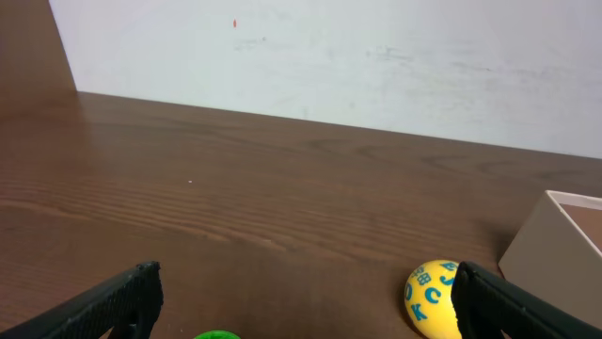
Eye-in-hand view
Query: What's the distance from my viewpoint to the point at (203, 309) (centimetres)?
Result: Looks like 25.9 centimeters.
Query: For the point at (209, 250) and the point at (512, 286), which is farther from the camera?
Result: I think the point at (209, 250).
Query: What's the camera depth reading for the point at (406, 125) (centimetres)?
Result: Close to 59.7 centimeters.
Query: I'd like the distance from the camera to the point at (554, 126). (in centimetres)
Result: Looks like 56.4 centimeters.
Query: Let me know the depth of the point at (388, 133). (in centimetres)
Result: Roughly 60.2 centimeters.
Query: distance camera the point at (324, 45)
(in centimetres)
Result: Maybe 53.8 centimeters.
